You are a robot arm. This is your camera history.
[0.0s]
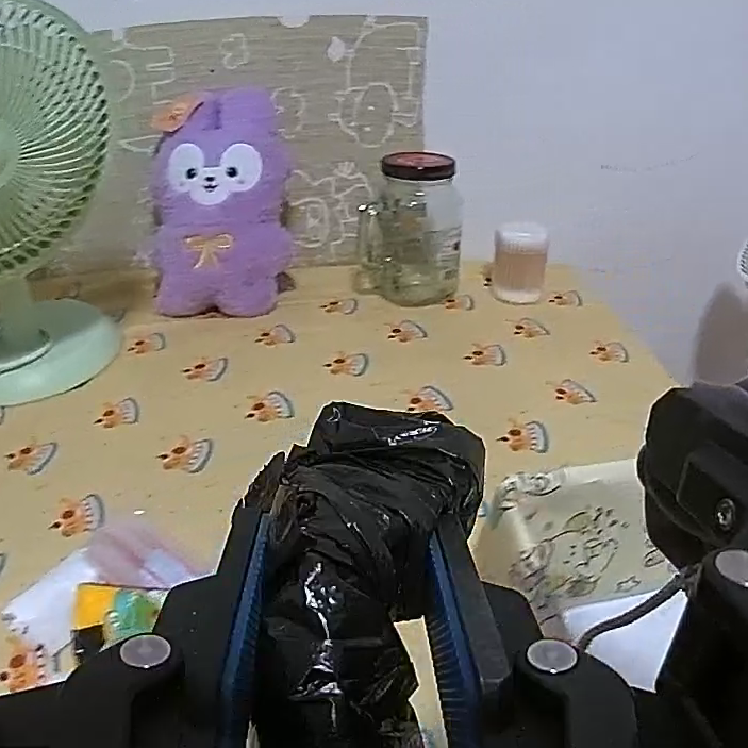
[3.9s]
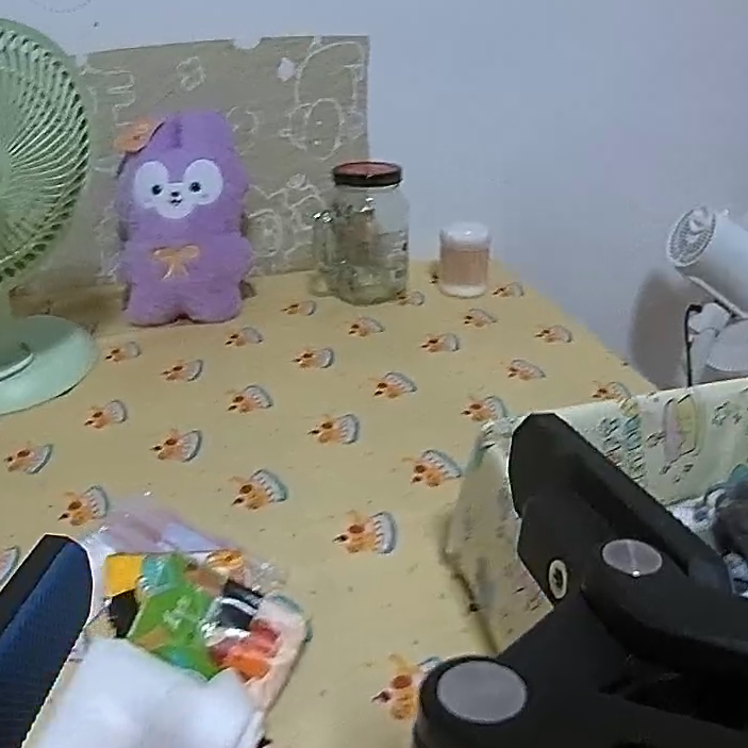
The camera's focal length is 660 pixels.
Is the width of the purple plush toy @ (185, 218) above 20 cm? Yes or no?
No
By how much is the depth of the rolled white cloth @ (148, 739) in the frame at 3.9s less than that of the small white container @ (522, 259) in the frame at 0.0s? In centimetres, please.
40.9 cm
